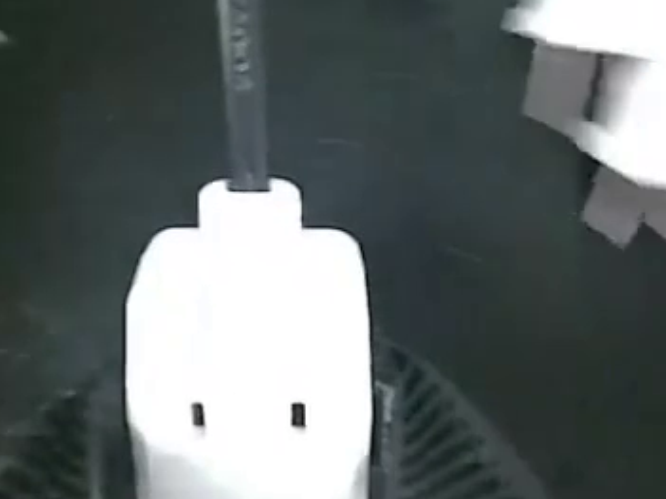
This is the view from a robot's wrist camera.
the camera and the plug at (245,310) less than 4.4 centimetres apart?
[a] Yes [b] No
b
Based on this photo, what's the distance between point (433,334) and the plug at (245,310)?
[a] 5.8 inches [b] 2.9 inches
b
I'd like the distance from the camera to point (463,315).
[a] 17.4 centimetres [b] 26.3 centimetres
a
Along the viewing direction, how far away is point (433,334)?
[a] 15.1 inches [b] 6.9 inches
b
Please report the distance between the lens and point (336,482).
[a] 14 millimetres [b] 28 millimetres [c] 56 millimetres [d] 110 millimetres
d
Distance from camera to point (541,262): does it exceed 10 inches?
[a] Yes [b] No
b
